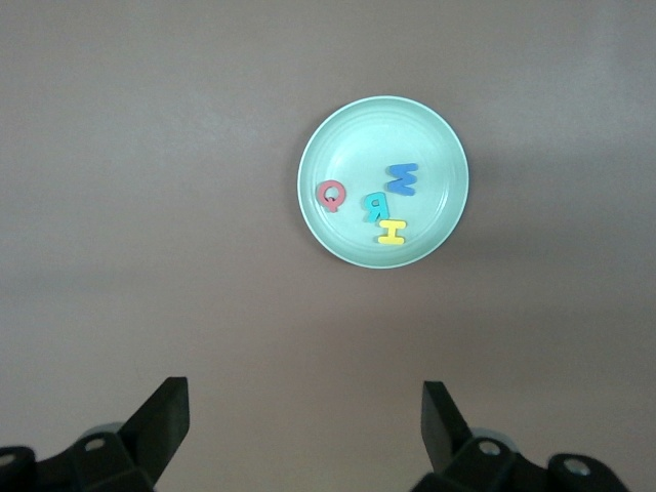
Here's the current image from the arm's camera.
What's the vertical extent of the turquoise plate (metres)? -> It's 0.023 m tall.
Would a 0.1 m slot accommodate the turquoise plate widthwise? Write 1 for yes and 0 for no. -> 0
